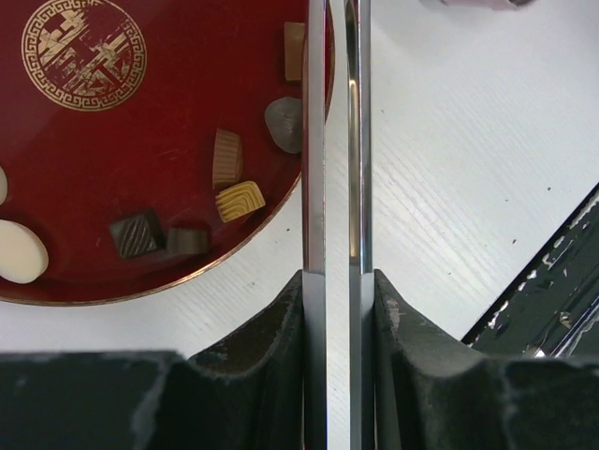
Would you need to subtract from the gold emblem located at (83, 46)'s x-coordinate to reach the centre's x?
no

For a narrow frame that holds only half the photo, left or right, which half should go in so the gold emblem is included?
left

